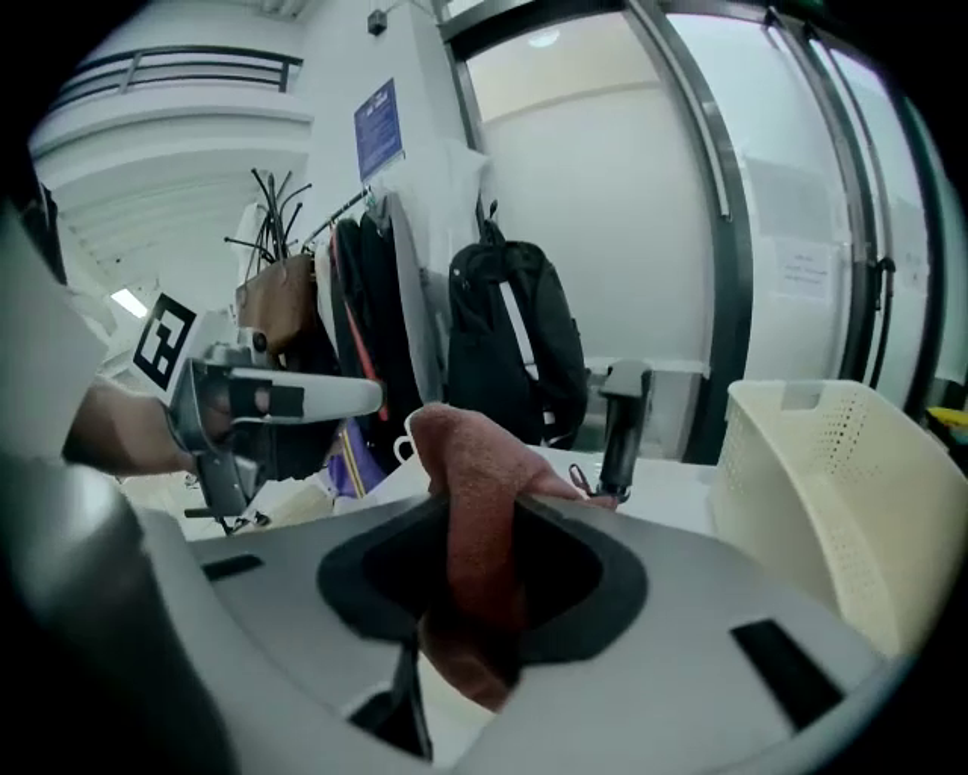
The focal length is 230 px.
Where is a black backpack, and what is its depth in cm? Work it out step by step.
Position in the image: (539, 401)
Edges: (451, 332), (578, 334)
Size in pixels = sqrt((578 - 451)^2 + (334 - 332)^2) = 127 px
Real size: about 28.2 cm
Distance from the camera = focal length * real size / size in pixels = 230 * 28.2 / 127 = 51.1 cm
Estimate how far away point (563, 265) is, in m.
0.91
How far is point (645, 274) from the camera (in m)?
0.76
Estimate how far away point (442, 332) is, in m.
0.64
